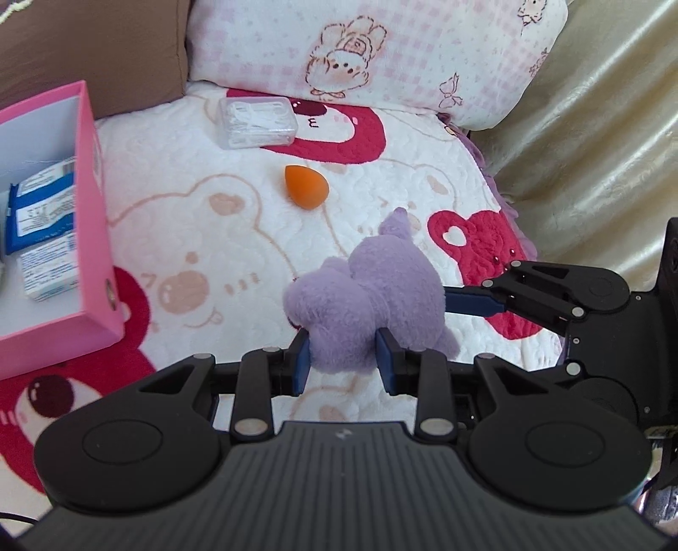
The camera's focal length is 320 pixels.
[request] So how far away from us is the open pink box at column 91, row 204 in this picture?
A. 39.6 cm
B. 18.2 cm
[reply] B.
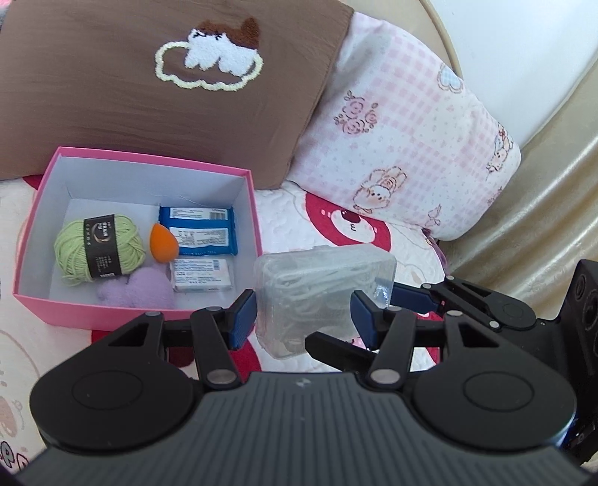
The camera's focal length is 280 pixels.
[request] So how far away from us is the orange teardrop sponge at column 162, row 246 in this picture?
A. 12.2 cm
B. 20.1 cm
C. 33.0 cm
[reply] C.
